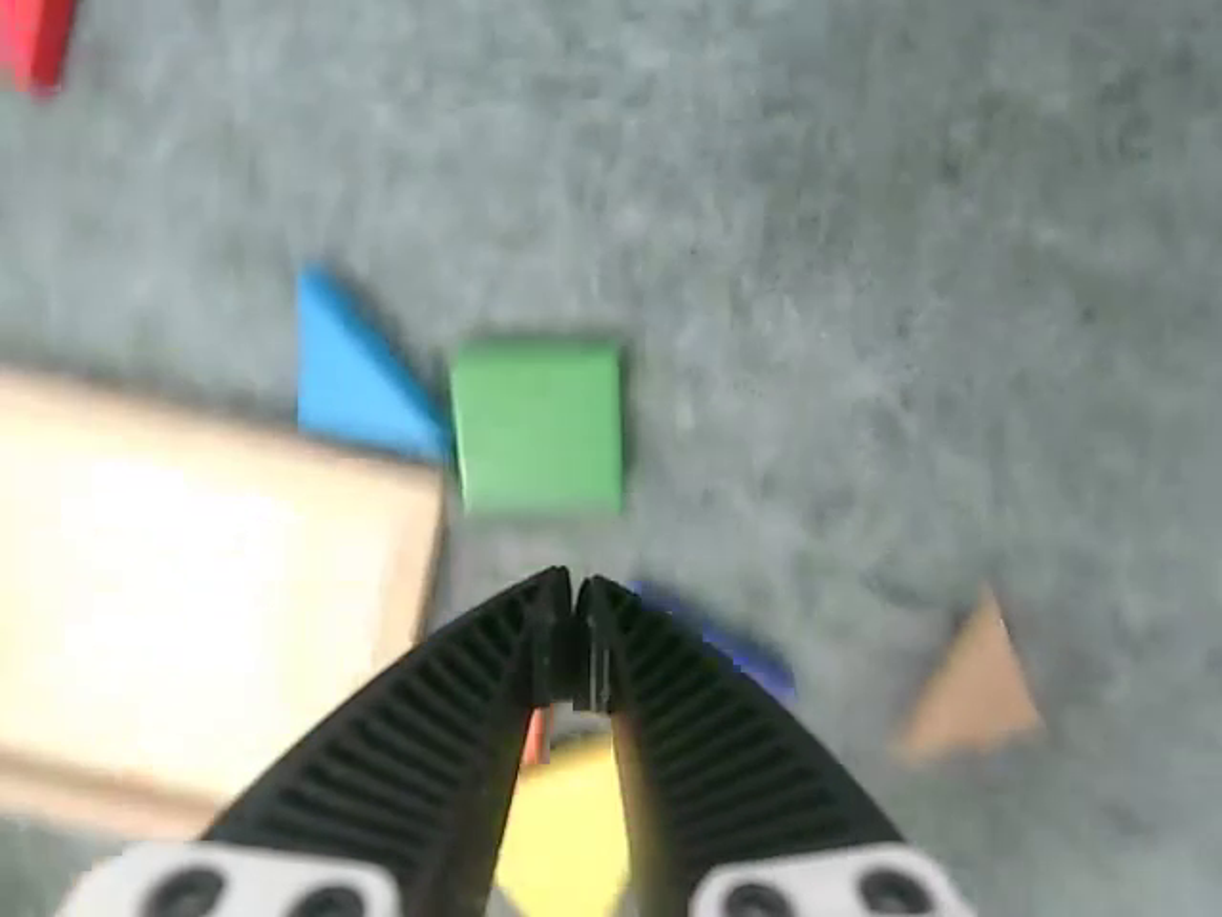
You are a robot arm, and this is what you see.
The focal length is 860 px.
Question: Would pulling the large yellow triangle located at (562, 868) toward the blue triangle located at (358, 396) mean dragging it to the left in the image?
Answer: yes

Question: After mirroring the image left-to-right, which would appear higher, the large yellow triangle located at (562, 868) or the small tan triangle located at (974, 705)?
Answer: the small tan triangle

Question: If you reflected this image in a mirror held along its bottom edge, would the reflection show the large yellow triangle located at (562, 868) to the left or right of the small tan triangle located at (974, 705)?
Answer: left

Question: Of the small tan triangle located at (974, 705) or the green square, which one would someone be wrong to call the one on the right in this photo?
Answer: the green square

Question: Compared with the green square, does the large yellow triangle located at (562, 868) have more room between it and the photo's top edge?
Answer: yes

